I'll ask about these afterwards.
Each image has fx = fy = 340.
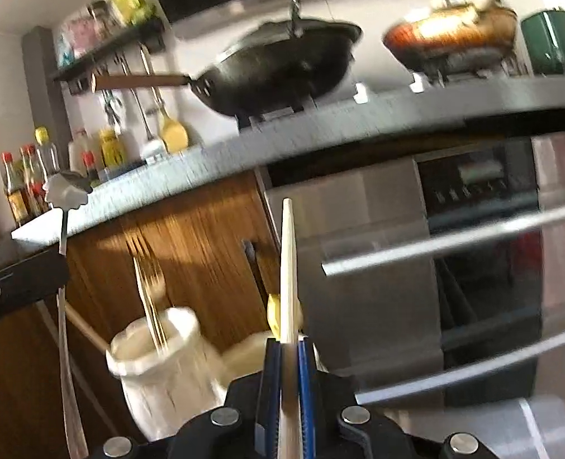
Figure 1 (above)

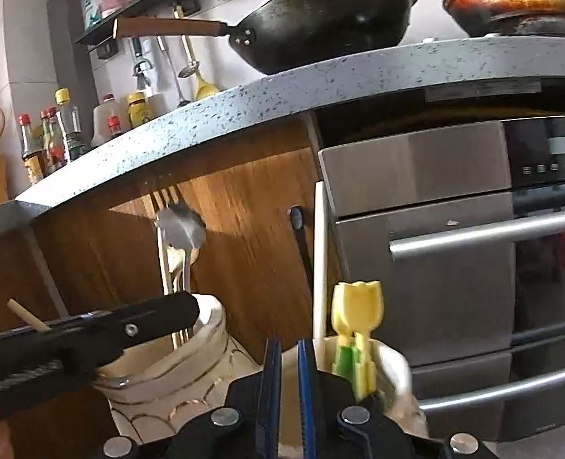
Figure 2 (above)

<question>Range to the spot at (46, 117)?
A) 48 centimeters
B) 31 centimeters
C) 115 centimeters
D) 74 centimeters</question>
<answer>D</answer>
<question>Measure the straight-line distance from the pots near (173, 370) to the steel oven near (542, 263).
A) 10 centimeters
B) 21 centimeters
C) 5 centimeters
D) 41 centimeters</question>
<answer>D</answer>
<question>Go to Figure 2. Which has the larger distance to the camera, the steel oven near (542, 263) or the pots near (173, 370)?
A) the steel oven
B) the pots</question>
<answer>A</answer>
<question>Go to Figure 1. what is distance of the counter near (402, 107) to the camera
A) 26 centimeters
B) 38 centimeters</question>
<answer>B</answer>
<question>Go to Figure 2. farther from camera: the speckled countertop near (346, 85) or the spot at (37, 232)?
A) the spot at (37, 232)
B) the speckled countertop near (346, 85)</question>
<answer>A</answer>
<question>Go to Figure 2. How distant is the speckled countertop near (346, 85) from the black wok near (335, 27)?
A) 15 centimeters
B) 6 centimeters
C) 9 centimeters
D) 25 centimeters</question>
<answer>D</answer>
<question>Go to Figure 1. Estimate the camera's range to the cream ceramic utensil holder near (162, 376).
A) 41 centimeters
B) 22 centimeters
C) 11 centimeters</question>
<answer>B</answer>
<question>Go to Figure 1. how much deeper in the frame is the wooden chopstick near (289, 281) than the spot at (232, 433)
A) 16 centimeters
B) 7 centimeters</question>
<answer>B</answer>
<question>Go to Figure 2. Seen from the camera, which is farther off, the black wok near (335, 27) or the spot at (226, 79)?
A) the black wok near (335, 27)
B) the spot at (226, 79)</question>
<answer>B</answer>
